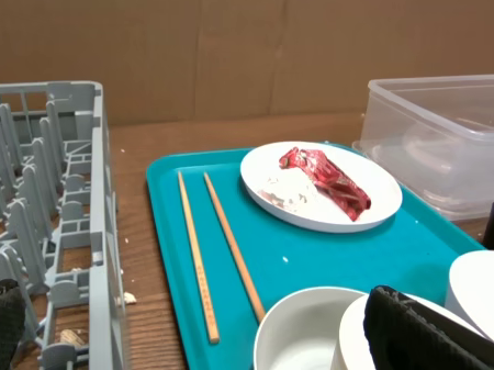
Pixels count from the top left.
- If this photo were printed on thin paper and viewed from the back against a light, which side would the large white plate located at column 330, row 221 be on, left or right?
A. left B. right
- A
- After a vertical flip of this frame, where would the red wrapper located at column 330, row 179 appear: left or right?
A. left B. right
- B
